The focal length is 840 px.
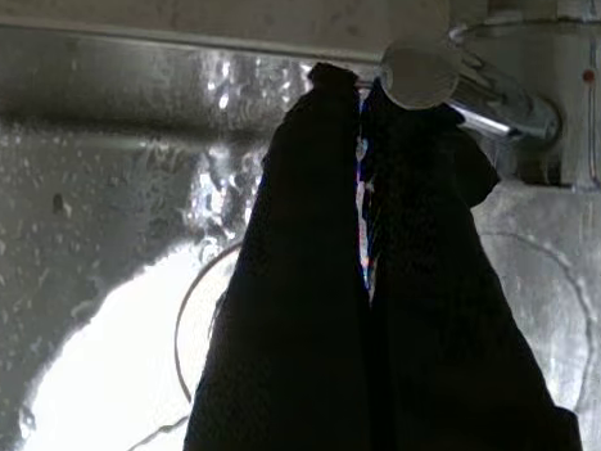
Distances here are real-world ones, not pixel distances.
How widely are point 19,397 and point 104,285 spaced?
0.232 ft

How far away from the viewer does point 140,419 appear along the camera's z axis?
438mm

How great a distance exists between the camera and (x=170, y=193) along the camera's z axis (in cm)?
43.0

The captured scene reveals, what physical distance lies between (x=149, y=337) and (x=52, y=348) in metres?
0.050

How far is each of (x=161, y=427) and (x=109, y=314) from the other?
0.214 feet

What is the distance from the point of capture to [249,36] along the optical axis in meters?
0.224

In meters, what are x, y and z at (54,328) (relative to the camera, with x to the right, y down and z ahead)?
(-0.125, 0.052, 0.427)

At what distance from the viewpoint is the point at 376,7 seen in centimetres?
22.9

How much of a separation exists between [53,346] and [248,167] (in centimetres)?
13.5

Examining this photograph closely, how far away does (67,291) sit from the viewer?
16.77 inches

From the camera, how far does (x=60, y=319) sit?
42.7 cm

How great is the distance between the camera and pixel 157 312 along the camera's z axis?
0.435 meters

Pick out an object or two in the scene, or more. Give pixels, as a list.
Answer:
- tap lever (462,91)

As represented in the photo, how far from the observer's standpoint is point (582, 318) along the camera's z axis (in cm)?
46.7

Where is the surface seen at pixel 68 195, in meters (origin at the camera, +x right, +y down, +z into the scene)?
(-0.117, -0.015, 0.422)
